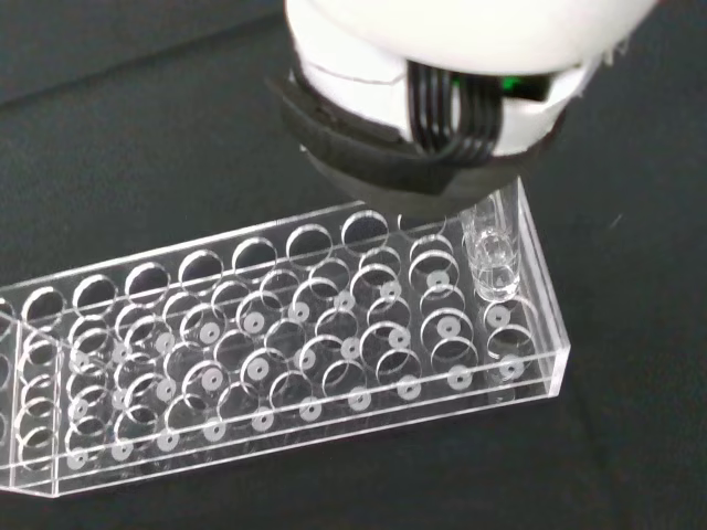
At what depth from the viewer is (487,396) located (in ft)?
1.003

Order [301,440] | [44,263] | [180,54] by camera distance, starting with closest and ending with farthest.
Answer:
[301,440]
[44,263]
[180,54]

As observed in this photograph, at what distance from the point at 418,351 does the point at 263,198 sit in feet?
0.418

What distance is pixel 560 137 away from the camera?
1.148 feet

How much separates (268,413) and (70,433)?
0.100 meters

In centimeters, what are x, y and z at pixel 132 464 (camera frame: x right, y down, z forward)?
(-10.5, 9.3, 31.9)

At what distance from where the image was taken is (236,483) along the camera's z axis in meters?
0.317

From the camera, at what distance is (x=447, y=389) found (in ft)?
1.017

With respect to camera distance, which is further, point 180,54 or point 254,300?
point 180,54

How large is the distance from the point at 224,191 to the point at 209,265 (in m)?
0.051

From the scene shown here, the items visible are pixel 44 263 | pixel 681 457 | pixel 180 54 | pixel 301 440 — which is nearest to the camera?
pixel 681 457

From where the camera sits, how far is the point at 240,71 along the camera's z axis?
41.6 cm

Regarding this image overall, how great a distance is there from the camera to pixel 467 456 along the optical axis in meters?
0.299

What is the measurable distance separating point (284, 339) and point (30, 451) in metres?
0.133

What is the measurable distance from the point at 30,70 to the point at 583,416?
16.02 inches

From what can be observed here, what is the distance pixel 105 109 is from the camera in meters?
0.428

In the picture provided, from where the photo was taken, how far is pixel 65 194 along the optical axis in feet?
1.340

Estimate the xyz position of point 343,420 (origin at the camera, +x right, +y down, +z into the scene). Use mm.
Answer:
(-6, 72, 316)

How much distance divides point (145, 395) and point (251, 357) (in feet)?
0.186

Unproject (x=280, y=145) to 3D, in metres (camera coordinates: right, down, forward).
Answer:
(-0.044, -0.070, 0.388)

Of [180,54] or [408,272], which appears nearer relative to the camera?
[408,272]

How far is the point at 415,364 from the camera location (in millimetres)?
315

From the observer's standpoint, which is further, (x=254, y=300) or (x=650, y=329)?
(x=254, y=300)
